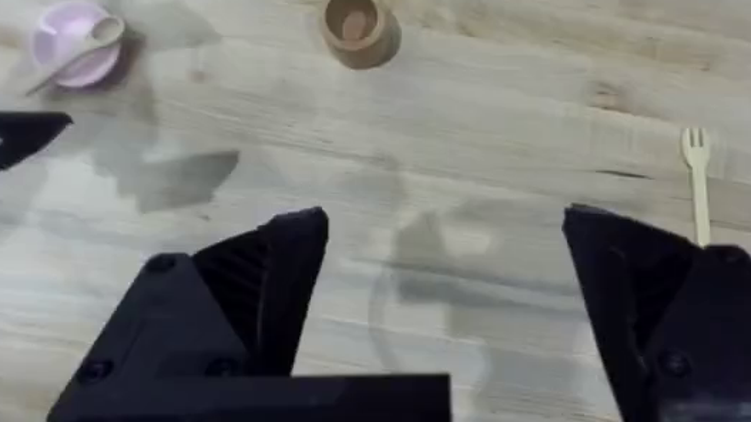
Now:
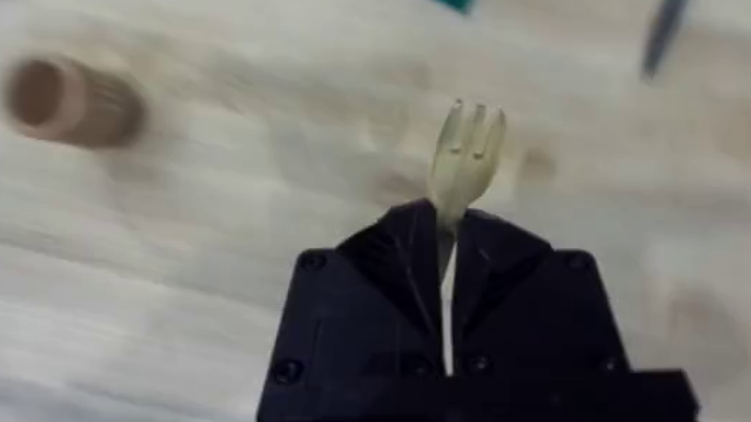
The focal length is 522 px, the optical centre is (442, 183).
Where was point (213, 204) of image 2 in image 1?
[459, 110]
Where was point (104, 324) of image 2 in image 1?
[377, 210]
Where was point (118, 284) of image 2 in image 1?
[387, 177]
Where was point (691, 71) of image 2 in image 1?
out of view
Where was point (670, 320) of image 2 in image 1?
out of view
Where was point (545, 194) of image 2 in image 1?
[718, 94]
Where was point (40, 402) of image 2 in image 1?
[329, 275]
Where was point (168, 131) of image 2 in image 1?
[419, 53]
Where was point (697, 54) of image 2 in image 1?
out of view
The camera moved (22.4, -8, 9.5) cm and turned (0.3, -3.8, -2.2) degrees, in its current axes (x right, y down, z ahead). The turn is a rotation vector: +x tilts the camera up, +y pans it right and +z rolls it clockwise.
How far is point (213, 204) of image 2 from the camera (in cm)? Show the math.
Match in image 1: (459, 110)
Lens distortion: small
Without the rotation = (459, 110) rotated by (-0.3, 3.8, 2.2) degrees = (497, 114)
Disparity in x = 497 − 213 = 284 px
Pixels from centre = 497 − 442 = 55 px
Depth = (focal length × move right − pixels from centre × move ahead) ÷ disparity = (522 × 22.4 − 55 × 9.5) ÷ 284 = (11692.8 − 522.5) ÷ 284 = 11170.3 ÷ 284 = 39.3 cm
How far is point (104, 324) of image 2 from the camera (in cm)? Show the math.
Match in image 1: (377, 210)
Lens distortion: small
Without the rotation = (377, 210) rotated by (-0.3, 3.8, 2.2) degrees = (411, 211)
Disparity in x = 411 − 104 = 307 px
Pixels from centre = 411 − 442 = -31 px
Depth = (focal length × move right − pixels from centre × move ahead) ÷ disparity = (522 × 22.4 − (-31) × 9.5) ÷ 307 = (11692.8 − (-294.5)) ÷ 307 = 11987.3 ÷ 307 = 39.0 cm
